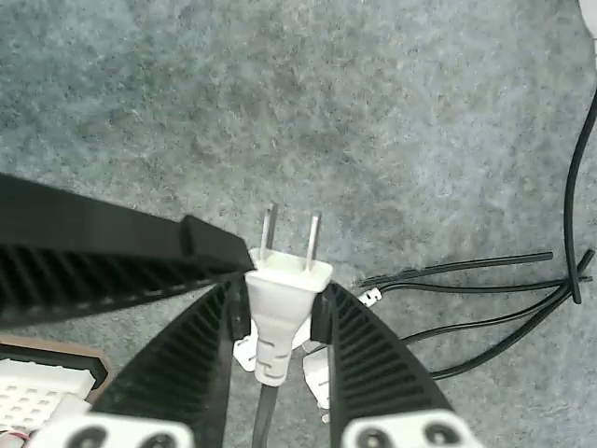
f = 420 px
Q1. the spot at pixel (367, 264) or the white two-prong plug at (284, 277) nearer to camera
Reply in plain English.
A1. the white two-prong plug at (284, 277)

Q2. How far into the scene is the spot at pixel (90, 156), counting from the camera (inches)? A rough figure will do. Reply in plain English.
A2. That's 8 inches.

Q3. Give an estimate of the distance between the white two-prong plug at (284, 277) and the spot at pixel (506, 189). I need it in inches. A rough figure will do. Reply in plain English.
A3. roughly 6 inches

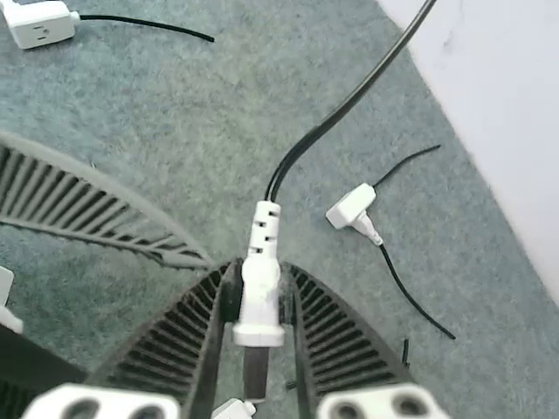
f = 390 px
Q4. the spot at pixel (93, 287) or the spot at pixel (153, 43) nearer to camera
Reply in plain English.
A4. the spot at pixel (93, 287)

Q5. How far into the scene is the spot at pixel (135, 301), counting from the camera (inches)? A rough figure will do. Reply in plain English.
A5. That's 13 inches.

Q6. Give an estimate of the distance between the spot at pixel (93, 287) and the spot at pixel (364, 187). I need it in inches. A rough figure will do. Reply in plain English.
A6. roughly 10 inches

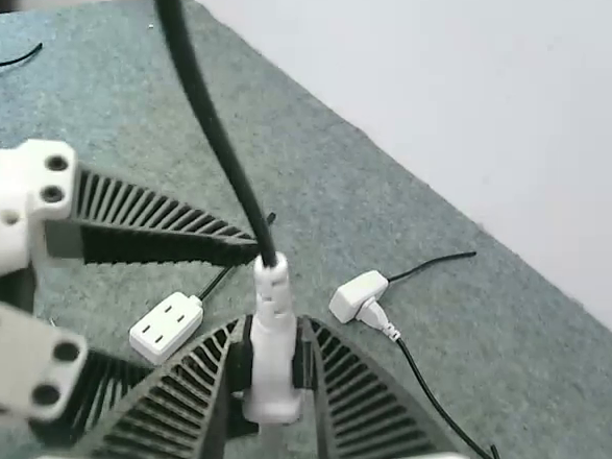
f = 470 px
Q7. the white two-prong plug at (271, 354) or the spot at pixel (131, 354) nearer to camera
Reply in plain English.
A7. the white two-prong plug at (271, 354)

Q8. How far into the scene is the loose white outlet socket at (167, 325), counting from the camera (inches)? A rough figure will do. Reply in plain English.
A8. That's 13 inches.

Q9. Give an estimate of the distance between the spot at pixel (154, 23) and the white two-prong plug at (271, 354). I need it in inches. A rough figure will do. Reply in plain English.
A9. roughly 23 inches

